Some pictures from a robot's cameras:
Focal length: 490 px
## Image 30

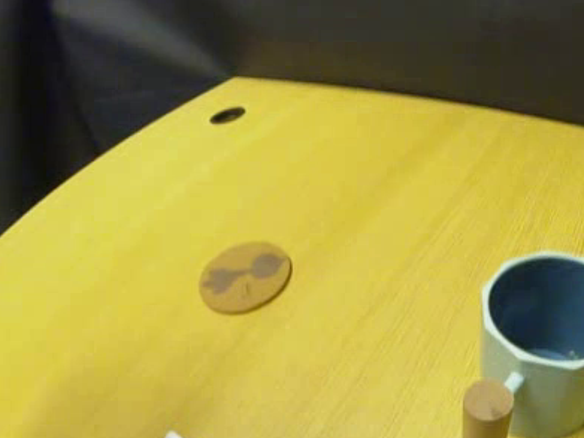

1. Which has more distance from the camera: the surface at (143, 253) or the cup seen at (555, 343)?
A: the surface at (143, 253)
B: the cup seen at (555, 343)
A
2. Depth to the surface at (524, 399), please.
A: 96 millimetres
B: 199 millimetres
B
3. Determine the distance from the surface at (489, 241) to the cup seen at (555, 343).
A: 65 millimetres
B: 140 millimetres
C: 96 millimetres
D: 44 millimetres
B
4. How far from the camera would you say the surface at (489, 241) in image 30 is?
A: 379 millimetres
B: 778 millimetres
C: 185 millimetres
A
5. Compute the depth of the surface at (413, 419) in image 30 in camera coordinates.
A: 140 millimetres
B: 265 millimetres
B
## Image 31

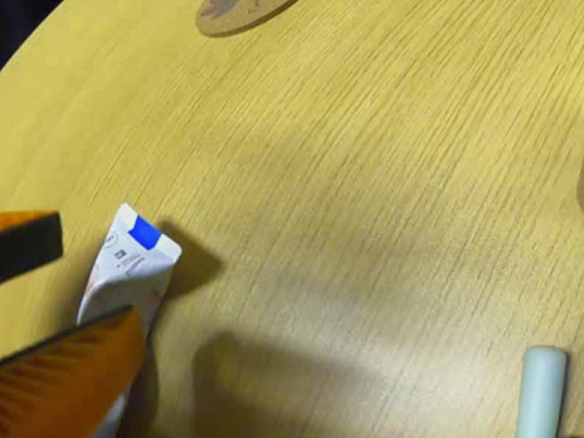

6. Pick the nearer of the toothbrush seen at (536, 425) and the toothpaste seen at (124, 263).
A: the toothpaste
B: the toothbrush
B
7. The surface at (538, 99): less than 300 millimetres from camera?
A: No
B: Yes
B
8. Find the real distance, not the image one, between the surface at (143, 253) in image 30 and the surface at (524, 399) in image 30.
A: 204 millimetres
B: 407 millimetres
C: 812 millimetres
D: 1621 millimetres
B
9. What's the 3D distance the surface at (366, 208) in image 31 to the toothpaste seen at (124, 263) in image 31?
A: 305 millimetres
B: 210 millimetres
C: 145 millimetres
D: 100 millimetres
D
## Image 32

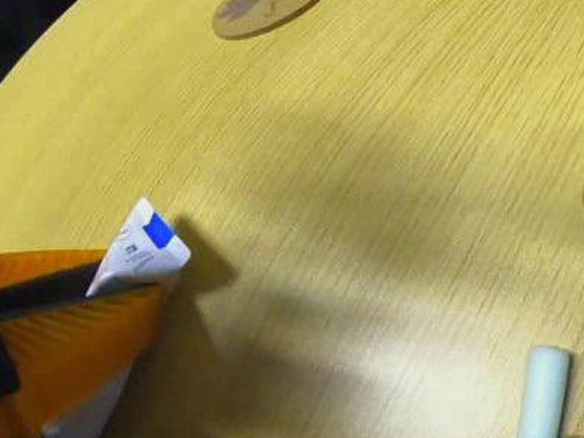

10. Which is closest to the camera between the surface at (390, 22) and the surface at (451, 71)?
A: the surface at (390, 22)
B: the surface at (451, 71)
B
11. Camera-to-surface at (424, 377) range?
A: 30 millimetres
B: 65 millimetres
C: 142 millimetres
C
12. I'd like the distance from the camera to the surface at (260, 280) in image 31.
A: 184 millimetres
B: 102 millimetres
A
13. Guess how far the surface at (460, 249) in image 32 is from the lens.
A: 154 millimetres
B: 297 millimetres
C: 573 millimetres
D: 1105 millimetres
A
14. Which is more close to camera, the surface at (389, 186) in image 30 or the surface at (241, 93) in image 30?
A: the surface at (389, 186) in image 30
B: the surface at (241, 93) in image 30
A
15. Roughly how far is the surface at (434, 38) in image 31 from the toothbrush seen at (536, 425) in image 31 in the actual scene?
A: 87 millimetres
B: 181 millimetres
B
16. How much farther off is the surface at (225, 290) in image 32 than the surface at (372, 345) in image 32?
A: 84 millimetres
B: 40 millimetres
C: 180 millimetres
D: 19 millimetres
B
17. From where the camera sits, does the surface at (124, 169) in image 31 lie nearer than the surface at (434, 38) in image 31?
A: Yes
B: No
B
